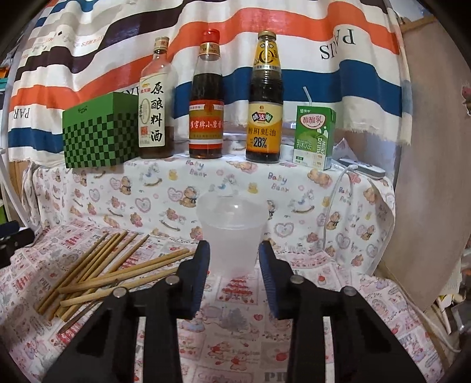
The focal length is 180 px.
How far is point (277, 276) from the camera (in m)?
0.08
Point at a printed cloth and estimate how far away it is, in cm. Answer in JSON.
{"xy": [232, 341], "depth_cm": 14.3}
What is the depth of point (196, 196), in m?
0.29
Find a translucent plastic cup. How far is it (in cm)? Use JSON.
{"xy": [231, 257], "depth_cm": 22.2}
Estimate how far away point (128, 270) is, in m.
0.22
